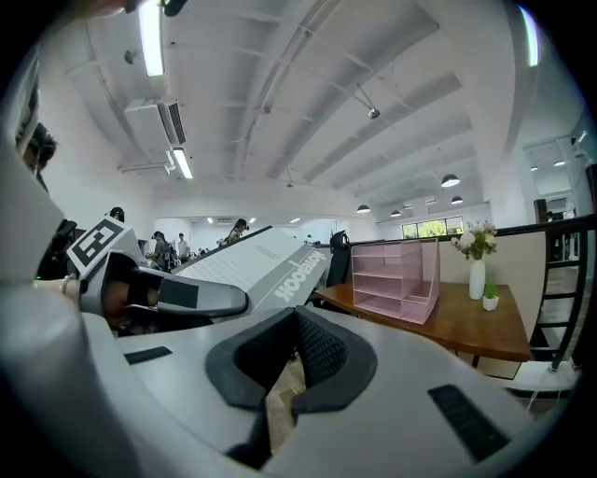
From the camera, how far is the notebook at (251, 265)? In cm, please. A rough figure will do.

18 centimetres.

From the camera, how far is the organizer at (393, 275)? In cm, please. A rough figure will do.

46 centimetres.

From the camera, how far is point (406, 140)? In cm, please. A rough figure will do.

281 centimetres.

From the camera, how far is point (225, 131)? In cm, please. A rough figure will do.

247 centimetres.

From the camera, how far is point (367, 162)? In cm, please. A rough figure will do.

416 centimetres.

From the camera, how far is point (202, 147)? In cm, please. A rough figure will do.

275 centimetres.

